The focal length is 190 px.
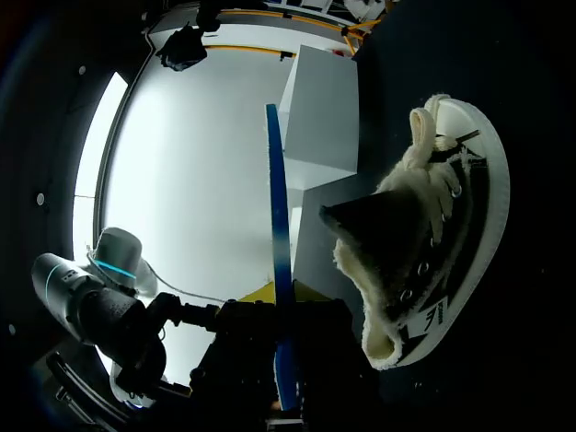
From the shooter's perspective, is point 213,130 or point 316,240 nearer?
point 316,240

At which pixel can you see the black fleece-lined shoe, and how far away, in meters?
(432, 242), 0.089 meters

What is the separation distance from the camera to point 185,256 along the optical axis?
1461 mm

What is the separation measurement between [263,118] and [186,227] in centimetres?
112.2

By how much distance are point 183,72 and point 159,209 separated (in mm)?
1422

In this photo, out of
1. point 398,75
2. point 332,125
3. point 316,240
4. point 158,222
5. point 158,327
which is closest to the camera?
point 158,327

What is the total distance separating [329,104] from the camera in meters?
0.323

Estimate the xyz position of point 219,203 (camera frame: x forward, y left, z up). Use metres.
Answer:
(1.495, 0.550, 0.103)

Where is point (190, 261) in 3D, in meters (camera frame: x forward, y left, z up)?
(1.469, 0.818, -0.383)

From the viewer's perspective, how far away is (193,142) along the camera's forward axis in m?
1.435

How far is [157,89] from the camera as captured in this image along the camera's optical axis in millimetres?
1350

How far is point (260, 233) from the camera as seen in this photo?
156.0 cm

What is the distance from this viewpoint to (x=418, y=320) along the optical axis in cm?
9.6

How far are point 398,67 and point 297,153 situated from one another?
234 millimetres

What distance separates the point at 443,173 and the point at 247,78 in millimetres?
1898

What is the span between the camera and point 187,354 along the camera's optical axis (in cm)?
143.1

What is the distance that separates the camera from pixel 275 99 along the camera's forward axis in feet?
4.925
